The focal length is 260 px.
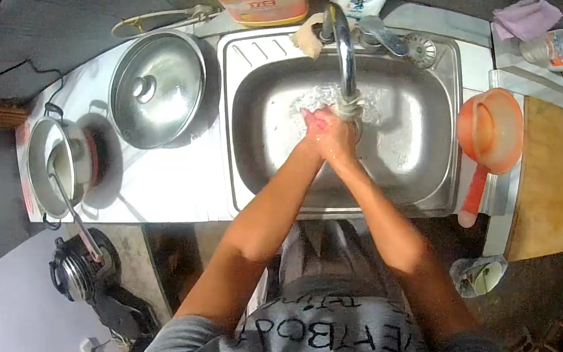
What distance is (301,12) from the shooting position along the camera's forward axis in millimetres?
421

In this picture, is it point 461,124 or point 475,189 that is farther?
point 461,124

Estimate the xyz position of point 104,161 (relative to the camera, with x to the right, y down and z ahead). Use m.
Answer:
(-0.500, -0.056, 0.615)

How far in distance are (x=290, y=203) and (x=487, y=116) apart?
0.506m

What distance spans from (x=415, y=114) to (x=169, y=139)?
587 millimetres

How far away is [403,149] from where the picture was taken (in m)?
0.640

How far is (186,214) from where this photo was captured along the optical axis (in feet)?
1.999

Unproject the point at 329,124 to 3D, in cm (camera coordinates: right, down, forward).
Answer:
(7.9, -8.9, 43.1)

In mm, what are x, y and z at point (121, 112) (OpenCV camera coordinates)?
(-375, -159, 517)

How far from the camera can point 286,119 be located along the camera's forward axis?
0.685 meters

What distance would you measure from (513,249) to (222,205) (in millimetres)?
780

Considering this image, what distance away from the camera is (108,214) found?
65.3 cm

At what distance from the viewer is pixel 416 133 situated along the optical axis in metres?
0.614

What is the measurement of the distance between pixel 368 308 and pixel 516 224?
0.563 metres

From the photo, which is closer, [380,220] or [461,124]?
[380,220]

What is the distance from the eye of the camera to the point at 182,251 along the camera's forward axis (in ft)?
4.618

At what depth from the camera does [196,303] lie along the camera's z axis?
0.843ft

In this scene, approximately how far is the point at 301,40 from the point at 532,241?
785mm

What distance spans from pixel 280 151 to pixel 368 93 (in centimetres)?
27.8

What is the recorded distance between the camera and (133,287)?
1008 mm
